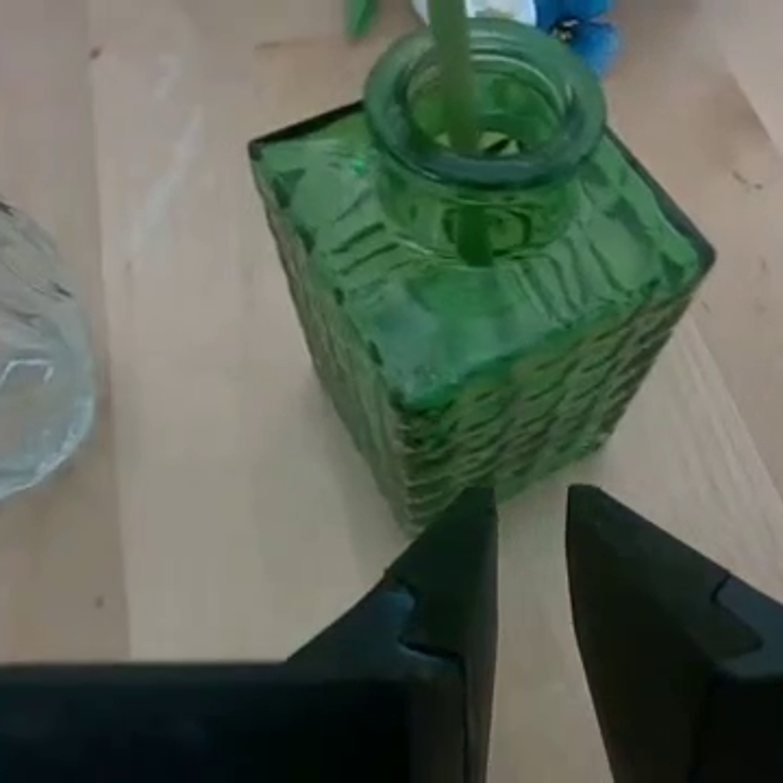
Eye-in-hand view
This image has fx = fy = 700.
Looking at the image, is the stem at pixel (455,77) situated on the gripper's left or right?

left

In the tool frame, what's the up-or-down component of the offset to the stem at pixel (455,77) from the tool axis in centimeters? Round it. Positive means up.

6

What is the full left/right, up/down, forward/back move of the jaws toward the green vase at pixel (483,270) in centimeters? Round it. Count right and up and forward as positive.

-1, 4, 0

